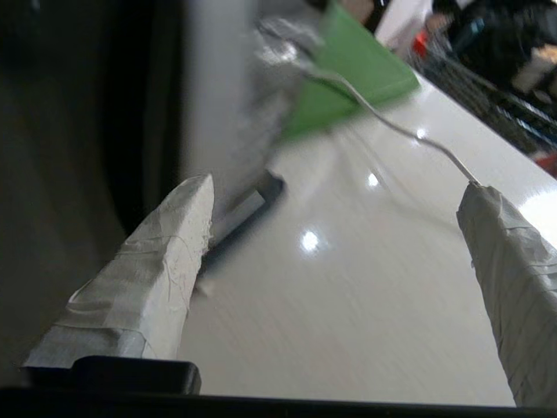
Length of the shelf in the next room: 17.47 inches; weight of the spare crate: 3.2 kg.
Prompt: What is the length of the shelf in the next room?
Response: The shelf in the next room is 17.47 inches long.

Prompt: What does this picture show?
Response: It shows a blurry, tilted close view over a glossy white surface, with two wrapped gripper fingers in front, a green item near the top, a dark object lying on the left and clutter in the upper right corner.

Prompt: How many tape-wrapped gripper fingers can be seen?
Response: Two tape-wrapped gripper fingers can be seen.

Prompt: how far apart the surface at x=545, y=85 and the surface at x=277, y=316
Use inches. Just the number.
Response: 43.5

Prompt: Compute the depth of the surface at x=343, y=365 in camera coordinates. Use inches. Just the number.
Response: 12.3

Prompt: how about the green board seen at x=354, y=78, is it farther than 40 inches from the camera
Response: nope

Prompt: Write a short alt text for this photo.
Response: A gripper's view of a shiny white surface with a green flat object, a dark object and a thin pale cord or rod.

